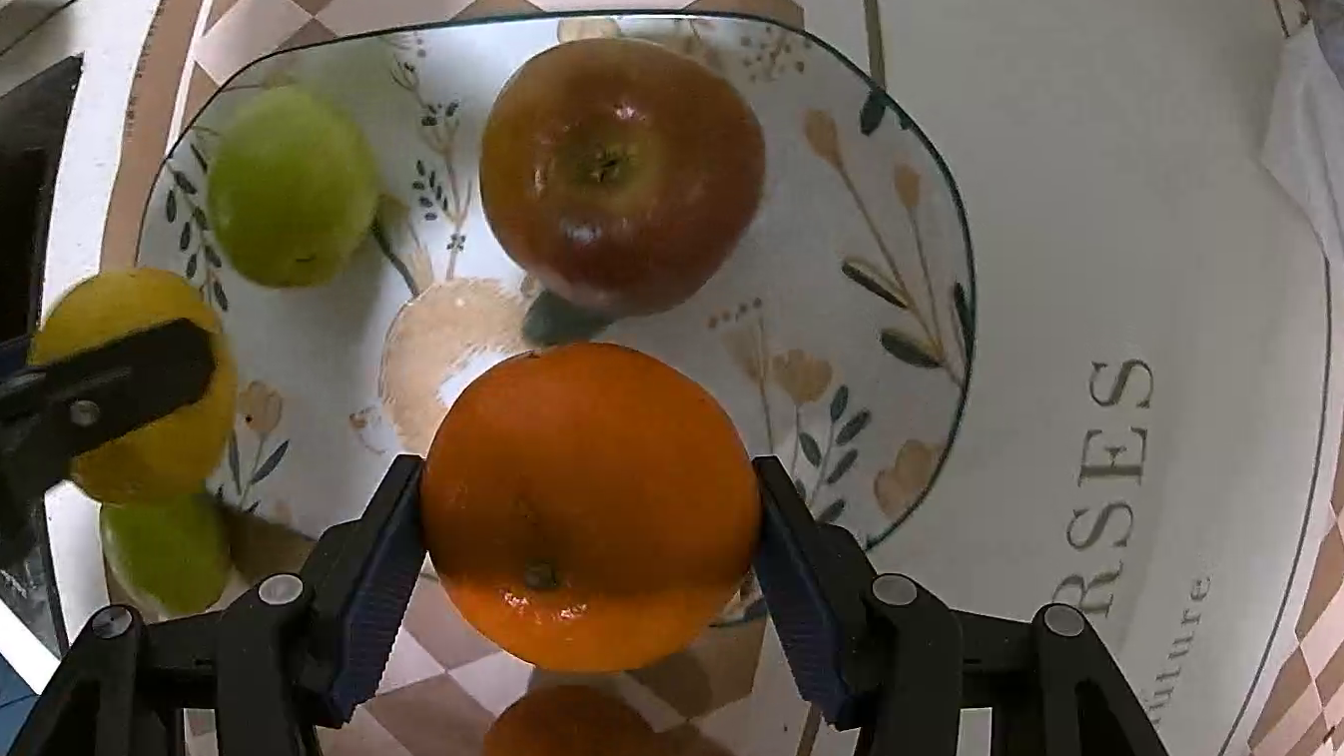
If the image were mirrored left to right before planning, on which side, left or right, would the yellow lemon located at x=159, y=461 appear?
Right.
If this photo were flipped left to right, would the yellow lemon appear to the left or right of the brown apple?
Right.
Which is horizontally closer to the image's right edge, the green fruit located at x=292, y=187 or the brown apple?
The brown apple.
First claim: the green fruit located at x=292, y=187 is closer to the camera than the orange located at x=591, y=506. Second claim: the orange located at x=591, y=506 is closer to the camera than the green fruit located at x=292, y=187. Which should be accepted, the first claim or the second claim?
The second claim.
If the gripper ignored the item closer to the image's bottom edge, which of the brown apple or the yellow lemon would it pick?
The brown apple.
